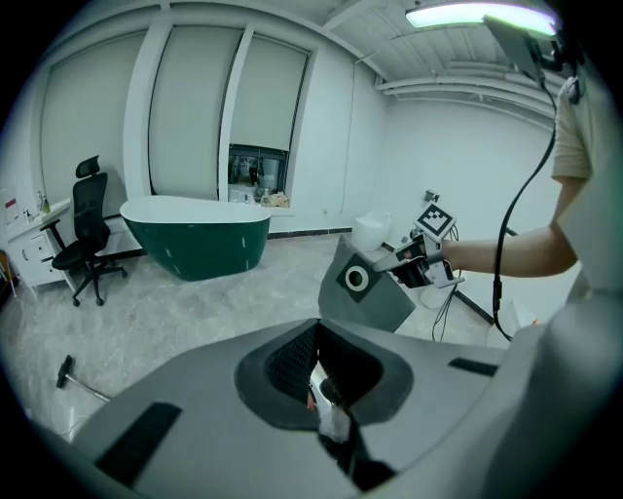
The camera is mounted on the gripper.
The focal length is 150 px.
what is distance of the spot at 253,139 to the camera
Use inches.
I'd say 54.5 in.
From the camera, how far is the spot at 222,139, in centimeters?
The spot at 222,139 sits about 112.6 cm away.
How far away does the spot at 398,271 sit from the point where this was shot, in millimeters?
About 306 mm.
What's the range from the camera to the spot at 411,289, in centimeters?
Around 148.3 cm.
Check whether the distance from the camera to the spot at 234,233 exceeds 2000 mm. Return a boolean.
false
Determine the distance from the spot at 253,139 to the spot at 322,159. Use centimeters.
Close to 88.5 cm.
